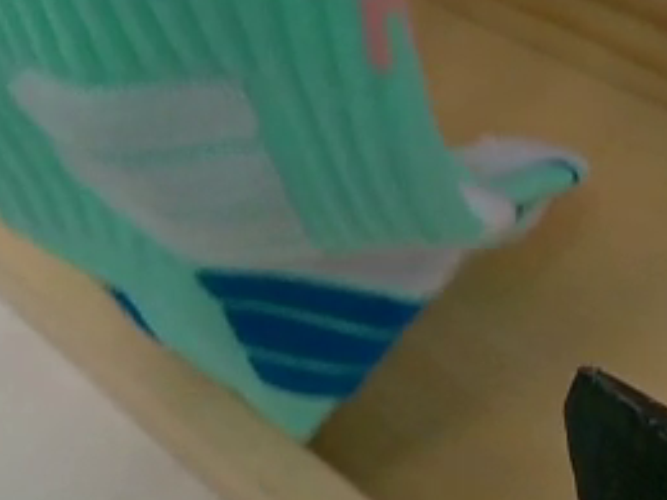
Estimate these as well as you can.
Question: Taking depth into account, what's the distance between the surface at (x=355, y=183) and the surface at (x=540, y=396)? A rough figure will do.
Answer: I'd say 197mm.

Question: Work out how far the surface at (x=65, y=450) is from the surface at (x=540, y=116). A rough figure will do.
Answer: 214mm or so.

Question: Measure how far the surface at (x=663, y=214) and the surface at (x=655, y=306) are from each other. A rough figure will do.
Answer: Roughly 39mm.

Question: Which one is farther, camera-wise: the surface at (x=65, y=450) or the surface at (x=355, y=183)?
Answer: the surface at (x=65, y=450)

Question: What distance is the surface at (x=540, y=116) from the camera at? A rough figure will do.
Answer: The depth is 391mm.

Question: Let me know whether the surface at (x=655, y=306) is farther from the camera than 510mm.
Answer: nope

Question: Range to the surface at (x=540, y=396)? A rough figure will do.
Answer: Around 318mm.

